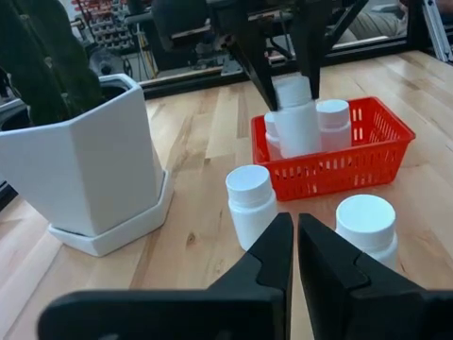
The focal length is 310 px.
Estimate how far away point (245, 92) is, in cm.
67.1
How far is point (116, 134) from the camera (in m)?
0.275
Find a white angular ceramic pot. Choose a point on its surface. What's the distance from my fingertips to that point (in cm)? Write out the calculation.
Where the fingertips would meet: at (295, 226), depth ≈ 11.0 cm
White angular ceramic pot: at (85, 161), depth ≈ 26.2 cm
Forward = object depth − fingertip depth = 26.2 − 11.0 = 15.2 cm
Right of the fingertips ≈ -16.7 cm
Down from the fingertips ≈ -2.9 cm
Straight-line distance = √(forward² + right² + down²) = √(15.2² + (-16.7)² + (-2.9)²) = 22.8 cm
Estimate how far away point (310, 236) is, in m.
0.085
